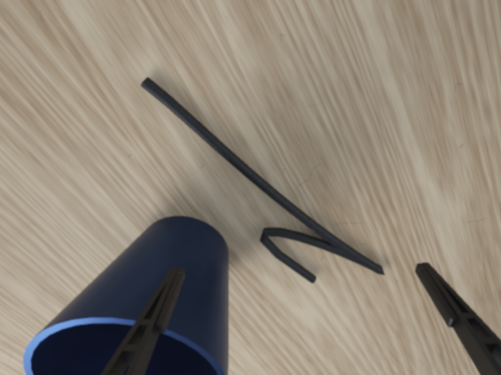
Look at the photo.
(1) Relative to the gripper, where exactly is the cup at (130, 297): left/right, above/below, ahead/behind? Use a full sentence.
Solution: Measured from the fingertips in the gripper frame, the cup at (130, 297) lies 0.070 meters left, 0.009 meters down and 0.006 meters back.
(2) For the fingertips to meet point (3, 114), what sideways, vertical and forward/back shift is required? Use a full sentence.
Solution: Reaching point (3, 114) means the fingers travel 0.161 meters left, 0.048 meters up and 0.067 meters forward.
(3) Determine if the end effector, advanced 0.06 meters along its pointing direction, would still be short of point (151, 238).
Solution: Nope.
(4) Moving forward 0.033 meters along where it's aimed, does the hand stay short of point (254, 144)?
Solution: Yep.
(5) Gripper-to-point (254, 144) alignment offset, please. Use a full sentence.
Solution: To aim the arm at point (254, 144), jog it 0.022 meters left and 0.031 meters up.
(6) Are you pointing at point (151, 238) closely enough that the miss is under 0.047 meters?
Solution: Nope.
